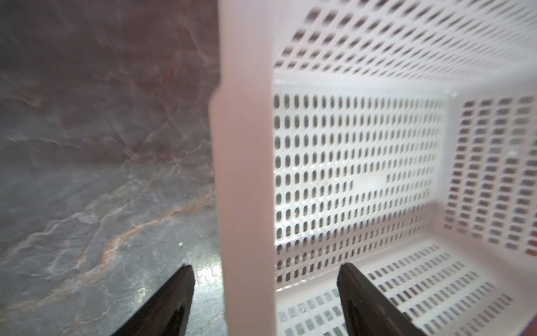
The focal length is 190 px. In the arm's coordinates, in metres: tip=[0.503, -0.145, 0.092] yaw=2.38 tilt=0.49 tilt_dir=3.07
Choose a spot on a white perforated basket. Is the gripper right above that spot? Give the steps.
White perforated basket: at (373, 114)
Where the gripper would land: (234, 216)
Error right in the image: about 0.146 m
Error up in the image: about 0.081 m
Image right, in the arm's axes = (cos(yaw), sin(yaw)) = (cos(2.38), sin(2.38)) = (-0.724, 0.690)
Image up, in the arm's axes = (-sin(yaw), cos(yaw)) = (-0.690, -0.724)
Move = error right * image right + error up * image up = 0.146 * (-0.724, 0.690) + 0.081 * (-0.690, -0.724) = (-0.162, 0.042) m
New position = tip + move = (0.503, -0.145) + (-0.162, 0.042) = (0.341, -0.103) m
Distance to move = sqrt((-0.162)^2 + 0.042^2) = 0.167 m
Lined up (within 0.02 m)? 0.167 >= 0.02, so no
